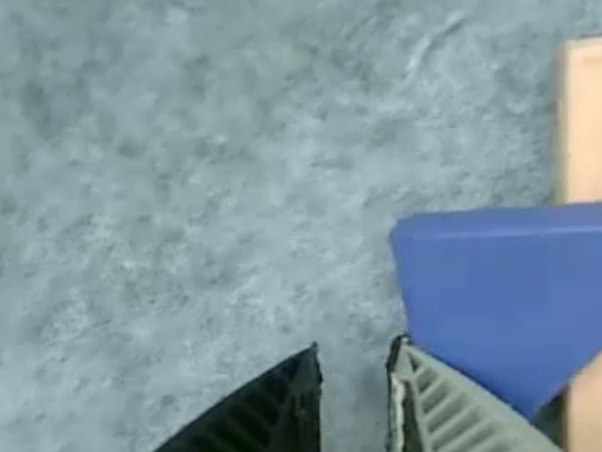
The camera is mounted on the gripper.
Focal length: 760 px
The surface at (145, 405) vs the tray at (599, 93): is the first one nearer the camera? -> No.
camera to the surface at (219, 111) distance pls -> Approximately 11.7 centimeters.
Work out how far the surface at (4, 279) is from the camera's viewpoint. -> Approximately 13.1 centimeters.
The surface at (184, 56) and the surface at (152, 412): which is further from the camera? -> The surface at (152, 412).
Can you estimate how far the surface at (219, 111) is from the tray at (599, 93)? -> Approximately 5.5 centimeters.
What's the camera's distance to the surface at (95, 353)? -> Approximately 13.3 centimeters.
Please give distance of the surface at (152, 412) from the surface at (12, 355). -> Approximately 2.6 centimeters.
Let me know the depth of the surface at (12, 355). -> Approximately 13.5 centimeters.
